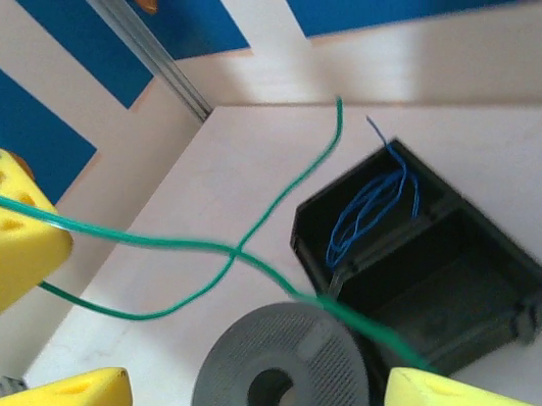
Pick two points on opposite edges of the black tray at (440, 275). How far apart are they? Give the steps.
Real span ≈ 15.6 cm
Edge pixels: (375, 319), (473, 206)
Span in the image = √((473 - 375)² + (319 - 206)²) = 150 px
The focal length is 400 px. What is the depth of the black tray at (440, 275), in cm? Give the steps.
Distance from the camera = focal length · real span / span in the image = 400 · 15.6 / 150 = 41.6 cm
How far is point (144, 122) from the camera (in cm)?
88.7
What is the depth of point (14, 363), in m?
0.830
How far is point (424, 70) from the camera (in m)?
0.530
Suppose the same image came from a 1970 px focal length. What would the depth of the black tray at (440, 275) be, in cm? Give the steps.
Distance from the camera = focal length · real span / span in the image = 1970 · 15.6 / 150 = 204.9 cm
